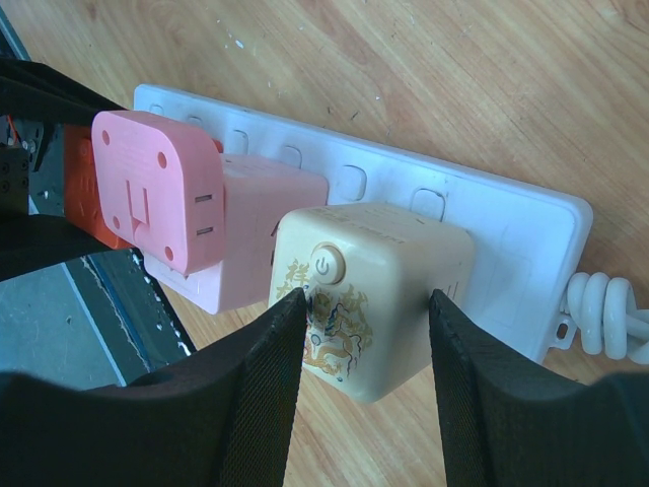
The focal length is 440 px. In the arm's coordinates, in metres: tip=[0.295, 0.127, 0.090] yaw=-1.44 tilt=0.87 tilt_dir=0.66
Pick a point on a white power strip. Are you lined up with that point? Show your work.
White power strip: at (525, 222)
Going straight down, the gripper lands at: (369, 298)
Gap right in the picture ≈ 0.042 m
Gap up in the picture ≈ 0.025 m
Picture right, in the arm's axes = (cos(yaw), sin(yaw)) = (cos(-1.44), sin(-1.44)) = (0.130, -0.991)
Picture up, in the arm's axes = (-sin(yaw), cos(yaw)) = (0.991, 0.130)
Move = gap right × picture right + gap up × picture up = 0.042 × (0.130, -0.991) + 0.025 × (0.991, 0.130) = (0.030, -0.038) m
Target = tip + move = (0.295, 0.127) + (0.030, -0.038) = (0.325, 0.089) m
Distance to move = √(0.030² + (-0.038)²) = 0.048 m
Lined up (within 0.02 m)? 0.048 ≥ 0.02, so no
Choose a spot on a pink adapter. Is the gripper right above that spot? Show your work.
Pink adapter: at (198, 202)
Going straight down, the gripper lands at: (369, 298)
Gap right in the picture ≈ -0.056 m
Gap up in the picture ≈ 0.033 m
Picture right, in the arm's axes = (cos(yaw), sin(yaw)) = (cos(-1.44), sin(-1.44)) = (0.130, -0.991)
Picture up, in the arm's axes = (-sin(yaw), cos(yaw)) = (0.991, 0.130)
Move = gap right × picture right + gap up × picture up = -0.056 × (0.130, -0.991) + 0.033 × (0.991, 0.130) = (0.025, 0.060) m
Target = tip + move = (0.295, 0.127) + (0.025, 0.060) = (0.320, 0.187) m
Distance to move = √(0.025² + 0.060²) = 0.065 m
Lined up (within 0.02 m)? 0.065 ≥ 0.02, so no
